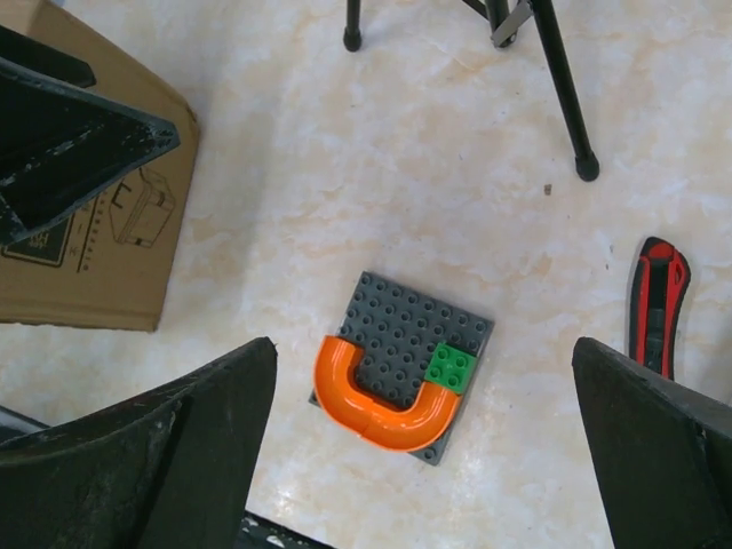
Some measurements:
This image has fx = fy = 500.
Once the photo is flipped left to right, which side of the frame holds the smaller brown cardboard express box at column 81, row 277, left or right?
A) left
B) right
B)
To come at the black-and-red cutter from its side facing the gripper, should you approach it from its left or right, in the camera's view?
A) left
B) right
A)
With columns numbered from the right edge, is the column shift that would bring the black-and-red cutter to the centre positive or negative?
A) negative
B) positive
B)
